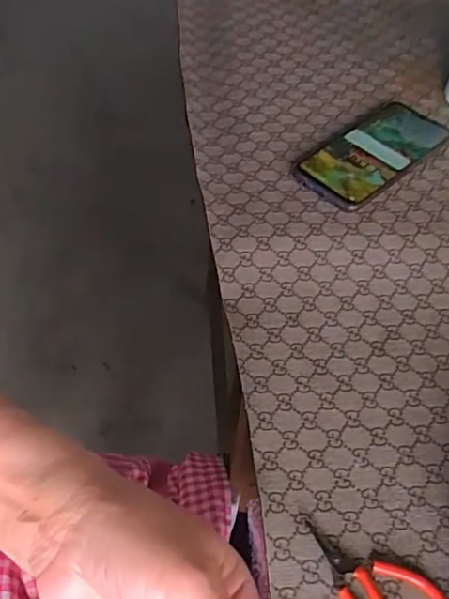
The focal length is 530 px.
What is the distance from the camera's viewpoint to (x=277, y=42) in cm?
58.2

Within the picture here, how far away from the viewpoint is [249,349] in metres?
0.384

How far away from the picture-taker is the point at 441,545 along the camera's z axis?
318mm

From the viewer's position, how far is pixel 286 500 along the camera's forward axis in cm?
32.7

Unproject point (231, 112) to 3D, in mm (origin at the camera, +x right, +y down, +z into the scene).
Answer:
(6, -177, 520)

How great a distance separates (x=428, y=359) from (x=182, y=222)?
103.6 centimetres

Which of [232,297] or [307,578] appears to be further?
[232,297]

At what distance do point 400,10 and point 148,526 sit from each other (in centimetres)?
67.0

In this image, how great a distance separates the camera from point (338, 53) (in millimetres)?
589

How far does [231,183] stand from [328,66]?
204mm

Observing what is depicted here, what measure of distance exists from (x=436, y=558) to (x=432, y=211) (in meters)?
0.280

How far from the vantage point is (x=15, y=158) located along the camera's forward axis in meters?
1.445

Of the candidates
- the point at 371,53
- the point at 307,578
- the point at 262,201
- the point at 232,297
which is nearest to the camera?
the point at 307,578

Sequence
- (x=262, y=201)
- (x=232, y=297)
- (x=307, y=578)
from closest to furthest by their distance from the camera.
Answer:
(x=307, y=578), (x=232, y=297), (x=262, y=201)

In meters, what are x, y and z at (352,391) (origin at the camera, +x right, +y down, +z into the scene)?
(0.092, 0.066, 0.375)

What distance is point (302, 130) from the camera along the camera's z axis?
1.684 feet

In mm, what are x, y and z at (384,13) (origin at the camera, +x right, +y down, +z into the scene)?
(184, -326, 642)

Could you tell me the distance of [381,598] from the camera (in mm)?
297

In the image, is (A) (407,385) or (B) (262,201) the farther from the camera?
(B) (262,201)

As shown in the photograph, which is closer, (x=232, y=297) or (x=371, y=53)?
(x=232, y=297)

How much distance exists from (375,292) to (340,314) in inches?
1.38

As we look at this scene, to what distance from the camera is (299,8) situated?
0.626 metres

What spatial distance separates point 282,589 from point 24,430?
186 mm
